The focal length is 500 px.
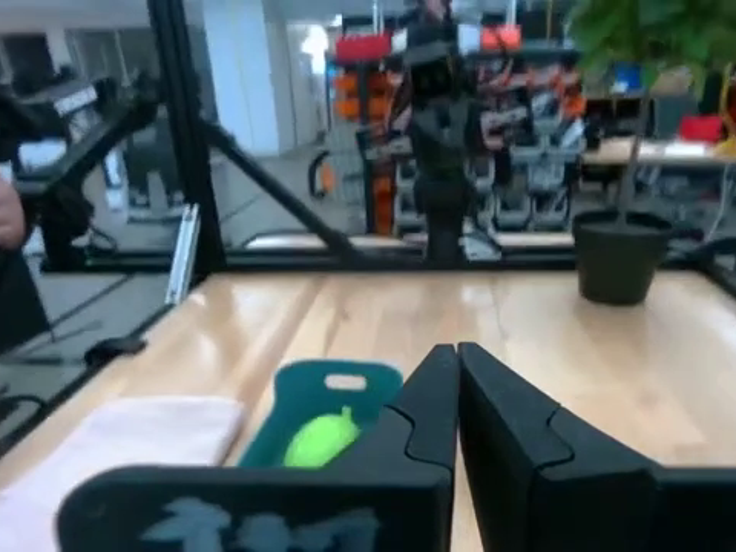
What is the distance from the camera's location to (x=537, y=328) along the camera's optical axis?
21.39 inches

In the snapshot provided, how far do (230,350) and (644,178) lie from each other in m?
2.976

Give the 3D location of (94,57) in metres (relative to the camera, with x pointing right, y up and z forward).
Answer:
(-2.306, 1.852, 4.379)

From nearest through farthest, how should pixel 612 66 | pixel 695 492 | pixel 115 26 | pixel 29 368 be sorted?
pixel 695 492 → pixel 612 66 → pixel 29 368 → pixel 115 26

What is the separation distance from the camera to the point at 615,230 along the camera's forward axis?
1.825 feet

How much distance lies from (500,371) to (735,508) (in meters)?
0.053

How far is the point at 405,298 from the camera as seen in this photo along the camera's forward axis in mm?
642

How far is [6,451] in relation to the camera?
0.412 meters

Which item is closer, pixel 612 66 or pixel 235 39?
pixel 612 66

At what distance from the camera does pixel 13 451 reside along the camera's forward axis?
413 mm

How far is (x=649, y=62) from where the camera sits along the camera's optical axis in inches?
18.35

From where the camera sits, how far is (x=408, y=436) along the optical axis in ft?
0.210

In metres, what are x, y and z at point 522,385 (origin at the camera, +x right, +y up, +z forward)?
(0.025, -0.018, 0.080)

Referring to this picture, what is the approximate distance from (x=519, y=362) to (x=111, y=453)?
358mm

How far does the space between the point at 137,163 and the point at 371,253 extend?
2821 millimetres

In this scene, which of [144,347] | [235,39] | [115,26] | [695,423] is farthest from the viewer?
[235,39]

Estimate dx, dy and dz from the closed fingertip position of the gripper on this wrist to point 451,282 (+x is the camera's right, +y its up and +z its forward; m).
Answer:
(0.098, 0.009, 0.574)

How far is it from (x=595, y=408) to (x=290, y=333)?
32.8 cm

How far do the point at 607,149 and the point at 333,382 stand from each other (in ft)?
7.262

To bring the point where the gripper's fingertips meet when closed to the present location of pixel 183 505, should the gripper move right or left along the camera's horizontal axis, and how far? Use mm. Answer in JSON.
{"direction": "left", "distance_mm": 32}

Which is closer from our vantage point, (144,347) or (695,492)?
(695,492)

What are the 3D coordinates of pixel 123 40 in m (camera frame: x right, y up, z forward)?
(-2.057, 1.991, 4.355)

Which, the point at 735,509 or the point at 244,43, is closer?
the point at 735,509

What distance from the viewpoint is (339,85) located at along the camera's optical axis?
250.9cm

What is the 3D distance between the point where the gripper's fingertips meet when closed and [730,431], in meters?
0.385

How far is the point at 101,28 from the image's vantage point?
428.1 centimetres

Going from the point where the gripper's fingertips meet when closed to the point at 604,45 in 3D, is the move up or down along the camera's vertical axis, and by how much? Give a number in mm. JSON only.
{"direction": "up", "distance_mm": 250}
